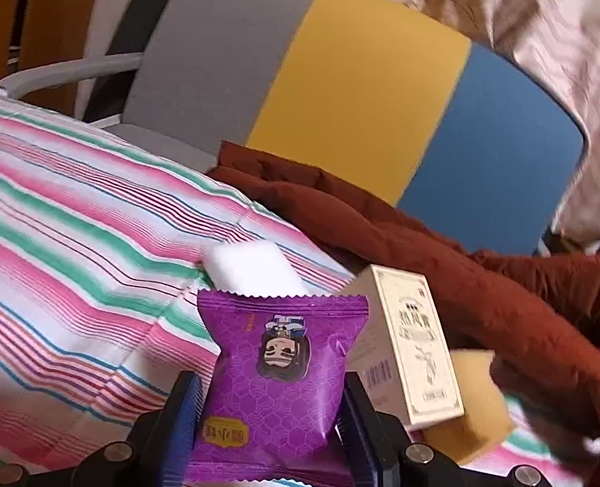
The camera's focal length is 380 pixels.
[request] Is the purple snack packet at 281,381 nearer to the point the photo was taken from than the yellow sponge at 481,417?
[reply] Yes.
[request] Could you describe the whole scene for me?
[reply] A gripper holds a shiny purple packet above a striped cloth, with a cream box, a white block and a yellowish spongy piece close by. A rust-brown padded garment or cover lies across the cloth. Behind it is a backrest with grey, yellow and blue sections.
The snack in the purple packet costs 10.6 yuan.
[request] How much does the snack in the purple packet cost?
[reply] 10.6 yuan
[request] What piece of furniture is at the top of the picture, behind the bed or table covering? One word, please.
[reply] Chair
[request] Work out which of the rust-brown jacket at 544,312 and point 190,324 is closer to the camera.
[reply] Point 190,324.
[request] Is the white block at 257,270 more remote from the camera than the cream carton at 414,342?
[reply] Yes.
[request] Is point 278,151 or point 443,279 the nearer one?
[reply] Point 443,279.
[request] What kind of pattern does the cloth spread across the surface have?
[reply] Multicoloured stripes
